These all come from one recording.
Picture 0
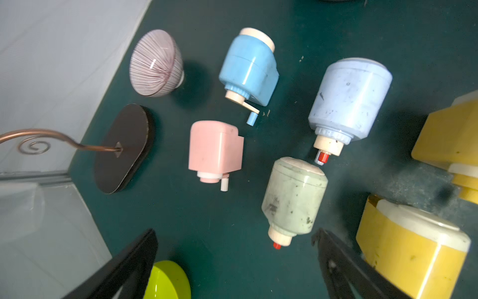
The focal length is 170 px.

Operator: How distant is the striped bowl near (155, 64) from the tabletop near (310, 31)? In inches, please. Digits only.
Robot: 11.3
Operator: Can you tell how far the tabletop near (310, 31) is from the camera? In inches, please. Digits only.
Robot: 9.6
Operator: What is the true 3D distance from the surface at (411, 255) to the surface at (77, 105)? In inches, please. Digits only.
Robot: 25.3
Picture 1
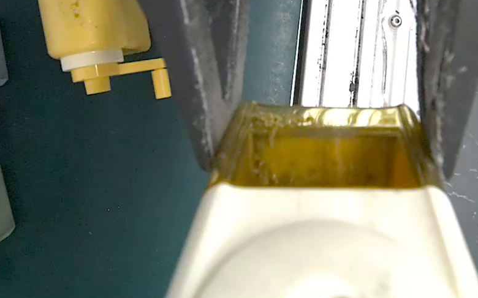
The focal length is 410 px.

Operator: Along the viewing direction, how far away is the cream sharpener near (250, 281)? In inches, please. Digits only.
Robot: 2.6
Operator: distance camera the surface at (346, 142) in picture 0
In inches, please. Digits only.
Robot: 6.3
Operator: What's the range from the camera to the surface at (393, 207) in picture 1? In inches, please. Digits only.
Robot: 2.8
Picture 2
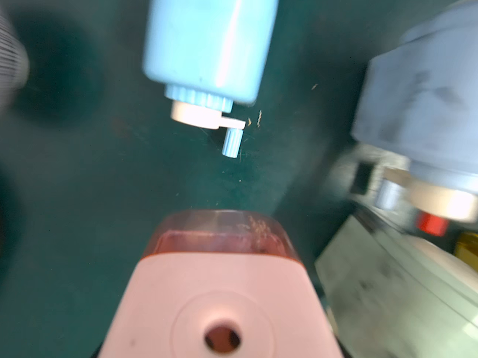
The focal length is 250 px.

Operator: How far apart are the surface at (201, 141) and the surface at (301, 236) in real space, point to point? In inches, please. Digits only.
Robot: 4.2
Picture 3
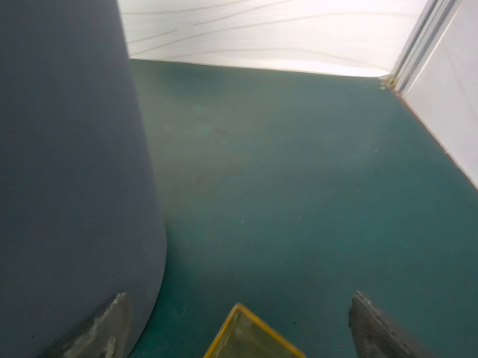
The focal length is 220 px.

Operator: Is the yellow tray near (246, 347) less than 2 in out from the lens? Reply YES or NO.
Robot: NO.
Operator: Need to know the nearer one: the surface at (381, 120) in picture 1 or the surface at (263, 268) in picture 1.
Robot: surface at (263, 268) in picture 1
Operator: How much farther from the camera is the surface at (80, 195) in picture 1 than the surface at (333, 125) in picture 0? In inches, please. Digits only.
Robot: 8.2
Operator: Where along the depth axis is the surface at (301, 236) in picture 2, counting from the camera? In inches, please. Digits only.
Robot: 8.0
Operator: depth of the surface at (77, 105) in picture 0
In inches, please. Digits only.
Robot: 16.9
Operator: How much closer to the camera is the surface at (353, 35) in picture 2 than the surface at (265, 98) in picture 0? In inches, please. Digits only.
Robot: 2.8
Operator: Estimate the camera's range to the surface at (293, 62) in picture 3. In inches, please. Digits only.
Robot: 16.3
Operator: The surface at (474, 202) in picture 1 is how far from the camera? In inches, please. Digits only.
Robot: 13.5
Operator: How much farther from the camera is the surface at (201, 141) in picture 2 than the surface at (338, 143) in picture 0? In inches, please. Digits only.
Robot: 1.2
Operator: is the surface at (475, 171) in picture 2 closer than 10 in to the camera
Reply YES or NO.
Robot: YES.
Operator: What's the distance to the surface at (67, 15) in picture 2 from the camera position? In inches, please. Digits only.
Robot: 6.9
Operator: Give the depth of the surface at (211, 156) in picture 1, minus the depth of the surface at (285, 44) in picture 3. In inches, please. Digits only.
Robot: -11.4
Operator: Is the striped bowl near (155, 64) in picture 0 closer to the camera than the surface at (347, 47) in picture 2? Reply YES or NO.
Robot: NO.
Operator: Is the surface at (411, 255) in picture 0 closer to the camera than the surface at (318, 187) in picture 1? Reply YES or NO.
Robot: NO.
